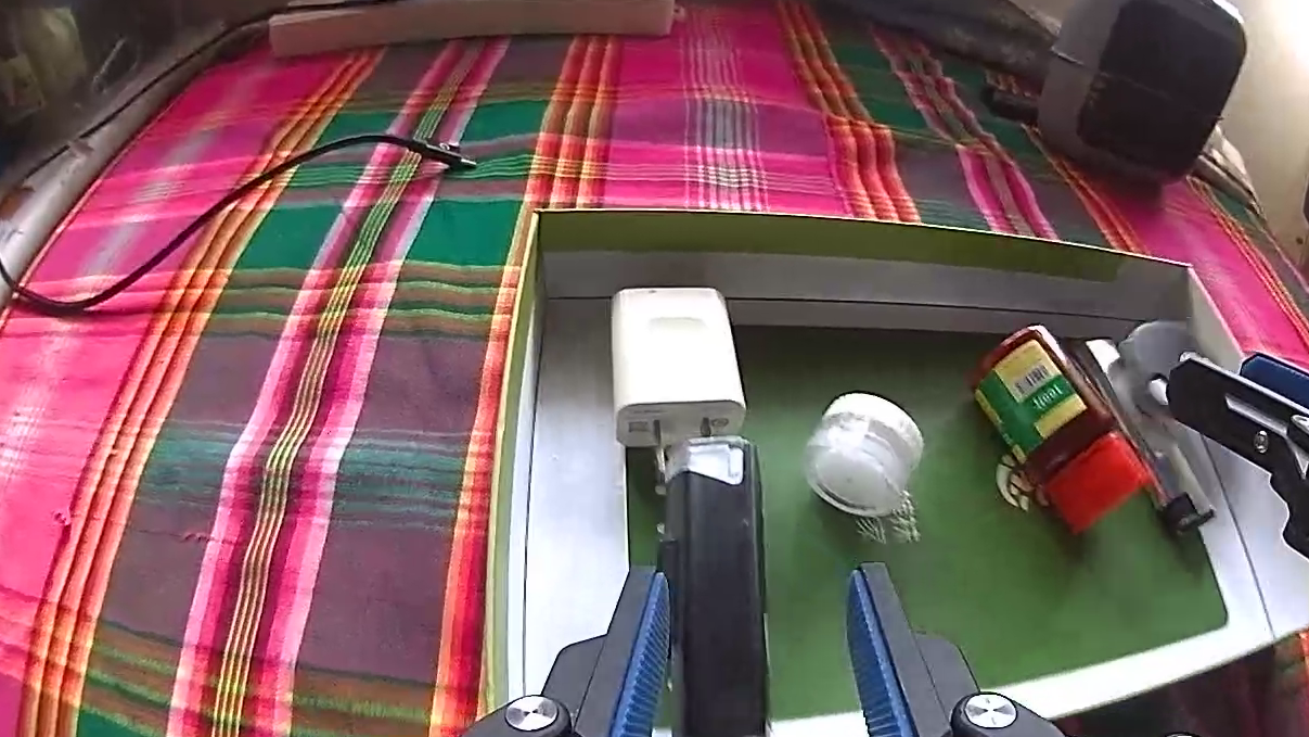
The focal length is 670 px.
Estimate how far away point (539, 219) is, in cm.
17.7
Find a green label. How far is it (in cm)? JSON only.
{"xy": [1052, 426], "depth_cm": 18.0}
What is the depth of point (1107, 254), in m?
0.21
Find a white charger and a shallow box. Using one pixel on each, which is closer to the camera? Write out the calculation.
White charger: pixel (675, 360), depth ≈ 16.9 cm
Shallow box: pixel (868, 271), depth ≈ 20.6 cm
Compare the depths: 16.9 < 20.6
Closer to the camera: white charger
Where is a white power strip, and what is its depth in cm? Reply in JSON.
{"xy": [477, 8], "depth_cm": 30.7}
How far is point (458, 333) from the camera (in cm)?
18.9
